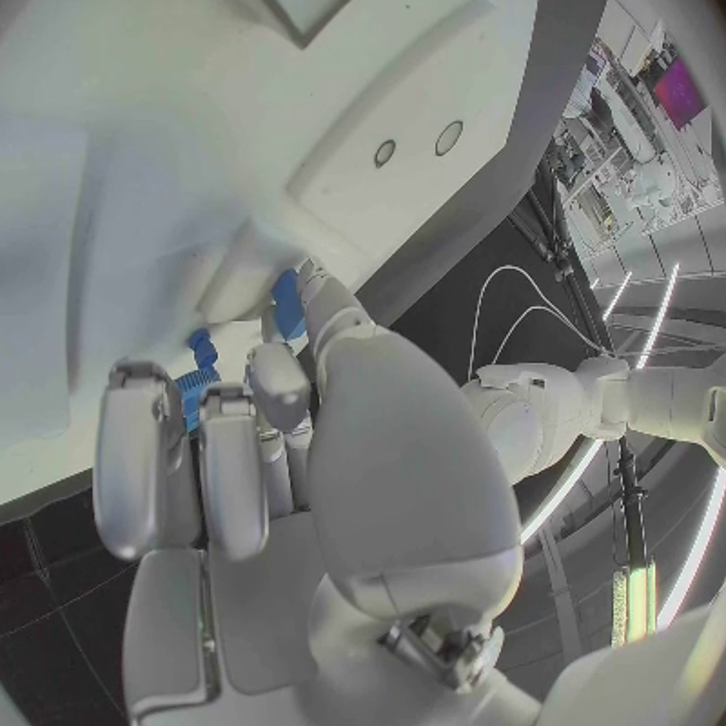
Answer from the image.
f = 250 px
shallower of the point at <447, 215> and the point at <129, 325>: point at <129, 325>
the point at <478, 202> distance from viewpoint (metres): 0.278
farther object (the point at <333, 111> | the point at <193, 313>): point at <193, 313>
the point at <347, 129> depth from viewpoint (metres): 0.079
